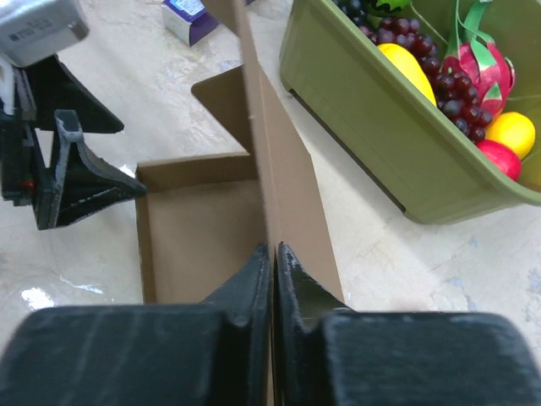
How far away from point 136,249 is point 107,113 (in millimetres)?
144

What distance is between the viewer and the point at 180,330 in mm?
32

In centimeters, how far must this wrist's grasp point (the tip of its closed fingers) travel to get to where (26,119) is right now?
16.2

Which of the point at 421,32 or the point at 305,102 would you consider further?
the point at 421,32

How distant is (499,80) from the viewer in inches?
16.60

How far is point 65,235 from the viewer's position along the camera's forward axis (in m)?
0.35

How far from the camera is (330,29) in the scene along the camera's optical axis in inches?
13.15

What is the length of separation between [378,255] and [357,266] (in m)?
0.03

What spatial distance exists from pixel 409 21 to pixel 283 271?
0.48 meters

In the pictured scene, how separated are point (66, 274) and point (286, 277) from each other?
1.067 feet

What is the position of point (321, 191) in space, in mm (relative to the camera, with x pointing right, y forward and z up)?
(59, 439, 22)

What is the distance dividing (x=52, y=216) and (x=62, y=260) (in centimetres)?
13.7

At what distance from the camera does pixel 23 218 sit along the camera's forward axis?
1.125 ft

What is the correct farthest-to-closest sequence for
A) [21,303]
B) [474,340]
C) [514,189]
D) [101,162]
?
[21,303]
[514,189]
[101,162]
[474,340]

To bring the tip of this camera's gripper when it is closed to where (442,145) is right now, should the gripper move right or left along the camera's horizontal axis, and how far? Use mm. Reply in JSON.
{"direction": "right", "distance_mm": 163}

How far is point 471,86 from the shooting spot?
400 millimetres

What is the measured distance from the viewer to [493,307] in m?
0.45

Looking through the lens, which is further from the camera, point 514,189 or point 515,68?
point 515,68

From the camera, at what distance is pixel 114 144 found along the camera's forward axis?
39.2cm

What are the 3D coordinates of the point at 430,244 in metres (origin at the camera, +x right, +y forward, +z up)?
(0.211, 0.455, -0.050)

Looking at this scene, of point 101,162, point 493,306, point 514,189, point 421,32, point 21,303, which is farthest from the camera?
point 421,32

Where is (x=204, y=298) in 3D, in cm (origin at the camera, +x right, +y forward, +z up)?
(-7.8, 35.6, -9.6)

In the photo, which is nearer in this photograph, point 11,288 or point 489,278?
point 11,288

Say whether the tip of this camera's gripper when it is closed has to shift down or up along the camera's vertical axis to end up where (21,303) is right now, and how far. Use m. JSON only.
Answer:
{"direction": "down", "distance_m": 0.074}

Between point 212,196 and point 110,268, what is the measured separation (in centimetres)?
13.4

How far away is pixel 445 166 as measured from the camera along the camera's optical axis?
337mm

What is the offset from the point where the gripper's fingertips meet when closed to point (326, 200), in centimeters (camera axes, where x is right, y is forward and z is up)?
(6.6, 28.8, 2.9)
